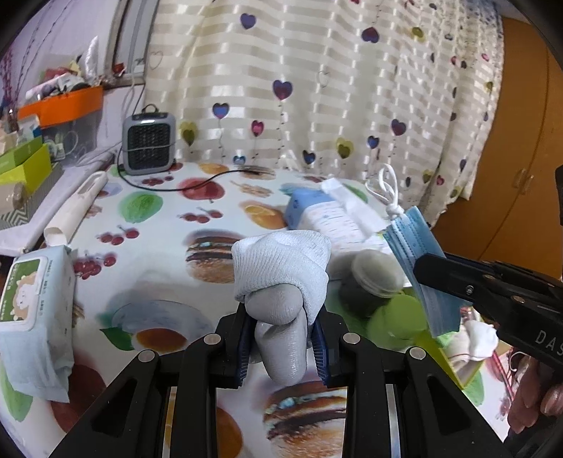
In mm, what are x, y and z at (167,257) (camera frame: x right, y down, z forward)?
(-144, 35, 251)

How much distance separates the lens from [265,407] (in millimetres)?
144

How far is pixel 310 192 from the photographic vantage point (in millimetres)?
337

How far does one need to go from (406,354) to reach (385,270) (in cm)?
19.3

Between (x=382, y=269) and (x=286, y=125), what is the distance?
0.55 meters

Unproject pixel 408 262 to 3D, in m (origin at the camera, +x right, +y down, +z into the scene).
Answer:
(0.080, 0.020, 0.122)

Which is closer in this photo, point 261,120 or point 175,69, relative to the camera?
point 175,69

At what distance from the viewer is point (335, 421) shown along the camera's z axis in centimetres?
13.9

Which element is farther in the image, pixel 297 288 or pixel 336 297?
pixel 336 297

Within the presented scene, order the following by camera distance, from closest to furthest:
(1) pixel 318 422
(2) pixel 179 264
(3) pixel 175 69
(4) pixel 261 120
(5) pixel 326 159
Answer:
1. (1) pixel 318 422
2. (2) pixel 179 264
3. (3) pixel 175 69
4. (4) pixel 261 120
5. (5) pixel 326 159

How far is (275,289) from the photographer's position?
0.280ft

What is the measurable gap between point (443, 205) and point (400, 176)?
0.932 feet

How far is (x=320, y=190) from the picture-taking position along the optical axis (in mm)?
348

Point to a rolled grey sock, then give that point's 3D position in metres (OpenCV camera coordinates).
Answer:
[279,282], at (-0.001, 0.022, 0.087)

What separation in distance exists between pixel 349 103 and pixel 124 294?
738 millimetres

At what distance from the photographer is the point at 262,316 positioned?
3.25 inches

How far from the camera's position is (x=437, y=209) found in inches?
34.16

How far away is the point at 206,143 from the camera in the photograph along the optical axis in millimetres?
561

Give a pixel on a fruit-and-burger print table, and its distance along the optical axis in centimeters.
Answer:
[165, 254], 25.5 centimeters

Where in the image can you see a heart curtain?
(315, 85)
